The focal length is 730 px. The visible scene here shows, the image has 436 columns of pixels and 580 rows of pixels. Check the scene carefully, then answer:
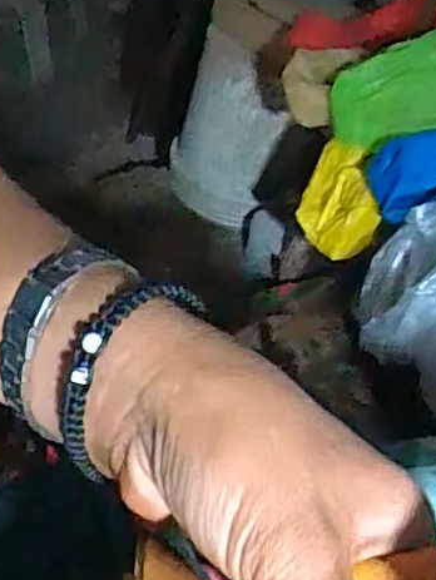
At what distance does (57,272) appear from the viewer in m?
0.223

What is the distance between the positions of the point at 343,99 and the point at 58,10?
147.6cm

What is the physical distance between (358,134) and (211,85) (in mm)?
517

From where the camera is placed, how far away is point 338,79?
89.4 cm

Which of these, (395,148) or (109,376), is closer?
(109,376)

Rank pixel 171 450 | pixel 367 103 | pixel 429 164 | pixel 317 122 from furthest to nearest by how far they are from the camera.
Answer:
1. pixel 317 122
2. pixel 367 103
3. pixel 429 164
4. pixel 171 450

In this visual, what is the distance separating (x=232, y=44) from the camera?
1285 millimetres

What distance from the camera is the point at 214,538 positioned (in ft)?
0.559

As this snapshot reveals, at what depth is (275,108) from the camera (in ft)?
4.188

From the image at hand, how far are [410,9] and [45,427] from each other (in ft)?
3.191

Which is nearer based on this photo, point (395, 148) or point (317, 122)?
point (395, 148)

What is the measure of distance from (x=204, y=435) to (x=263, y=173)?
1.168m

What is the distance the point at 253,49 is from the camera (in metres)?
1.258

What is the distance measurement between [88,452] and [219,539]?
6.2 cm

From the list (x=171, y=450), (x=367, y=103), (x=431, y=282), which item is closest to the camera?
(x=171, y=450)

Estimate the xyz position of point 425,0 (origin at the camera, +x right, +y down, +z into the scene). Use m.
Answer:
(0.273, -0.378, 1.007)

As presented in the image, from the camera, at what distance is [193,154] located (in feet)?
4.615

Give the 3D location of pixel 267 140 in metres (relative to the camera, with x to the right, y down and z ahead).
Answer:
(0.086, -0.256, 1.302)

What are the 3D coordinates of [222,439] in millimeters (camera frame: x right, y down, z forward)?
(1, 37, 178)

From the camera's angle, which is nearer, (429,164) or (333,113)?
(429,164)

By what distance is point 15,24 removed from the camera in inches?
85.12

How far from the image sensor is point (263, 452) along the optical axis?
0.568 feet

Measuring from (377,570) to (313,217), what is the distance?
0.715 m
